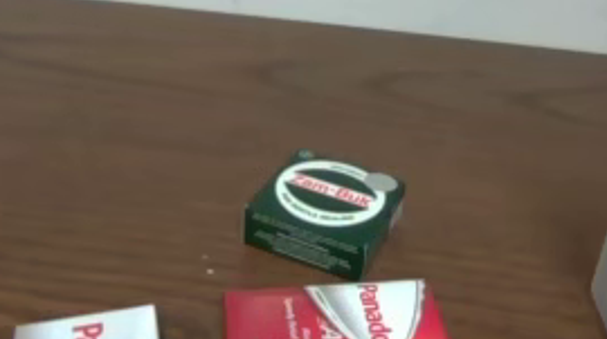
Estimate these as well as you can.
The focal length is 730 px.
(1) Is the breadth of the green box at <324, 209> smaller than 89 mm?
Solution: yes
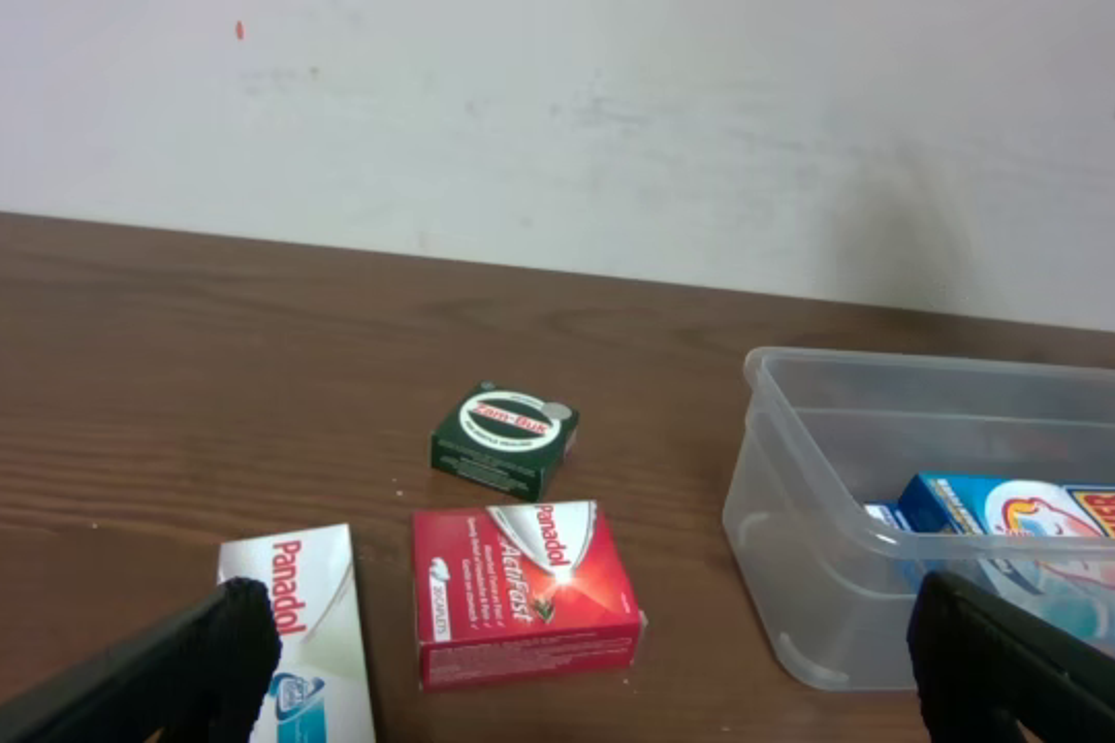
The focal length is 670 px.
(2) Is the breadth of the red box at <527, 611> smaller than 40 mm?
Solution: no
